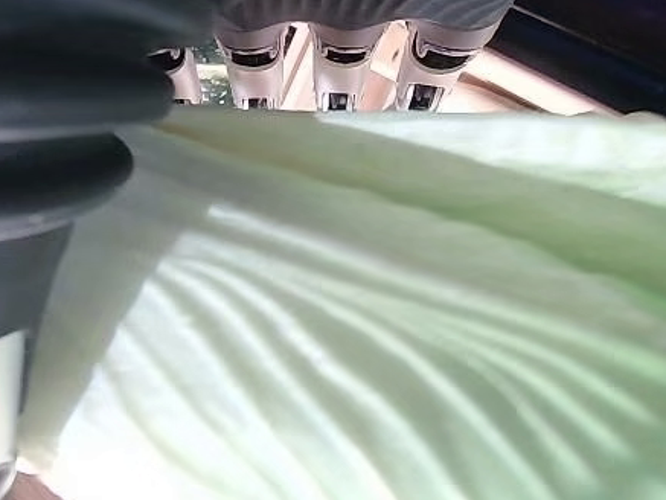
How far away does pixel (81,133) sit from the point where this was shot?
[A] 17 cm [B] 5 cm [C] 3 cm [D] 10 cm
B
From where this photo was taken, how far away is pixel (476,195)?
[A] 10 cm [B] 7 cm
A
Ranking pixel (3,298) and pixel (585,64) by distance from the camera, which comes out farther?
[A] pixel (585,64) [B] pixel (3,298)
A
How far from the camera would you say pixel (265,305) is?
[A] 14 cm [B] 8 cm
B
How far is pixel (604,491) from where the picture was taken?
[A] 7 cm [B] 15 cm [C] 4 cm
A
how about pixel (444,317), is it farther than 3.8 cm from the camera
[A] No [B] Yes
B
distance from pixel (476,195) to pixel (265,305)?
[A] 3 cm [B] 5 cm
B
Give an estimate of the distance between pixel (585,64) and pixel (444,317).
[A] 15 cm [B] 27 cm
B
